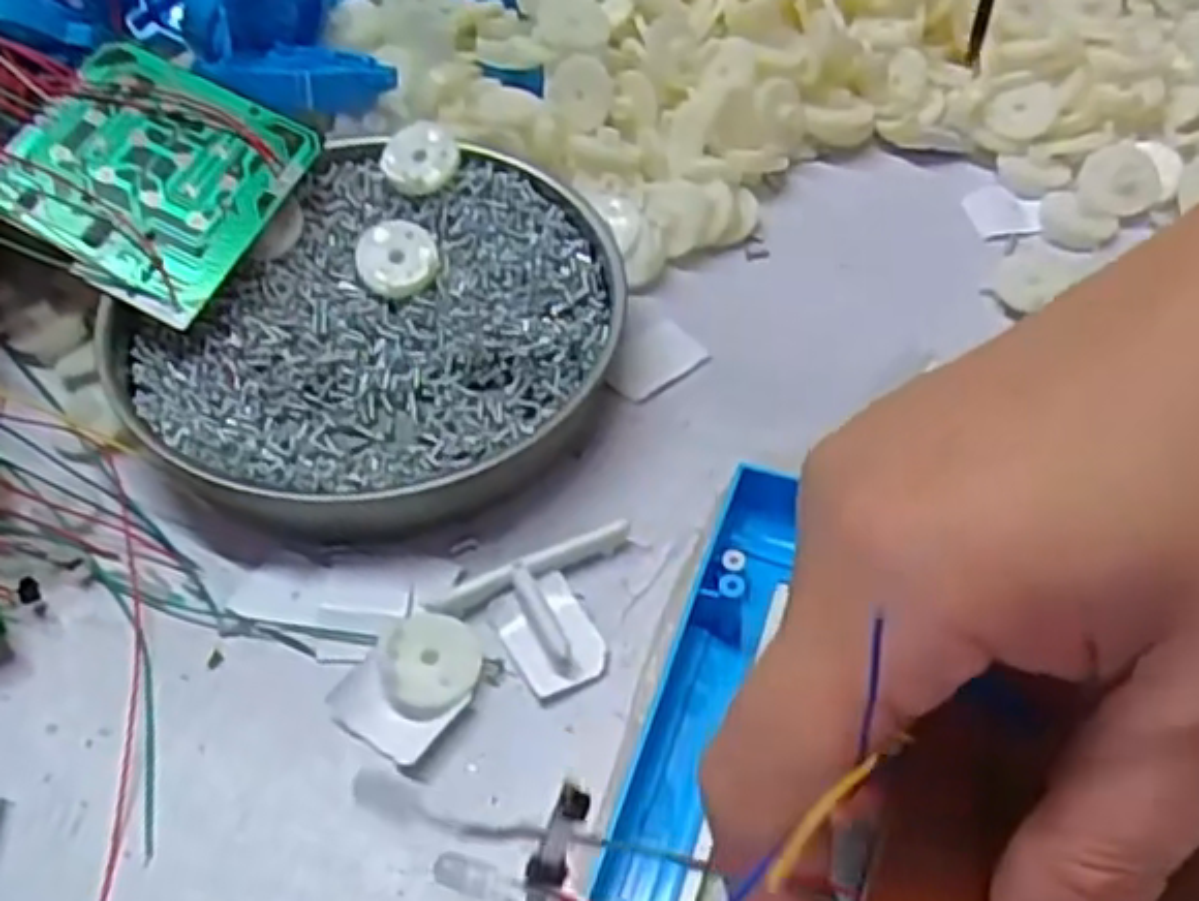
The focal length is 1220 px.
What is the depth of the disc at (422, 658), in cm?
27.5
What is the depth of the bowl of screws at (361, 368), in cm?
33.2
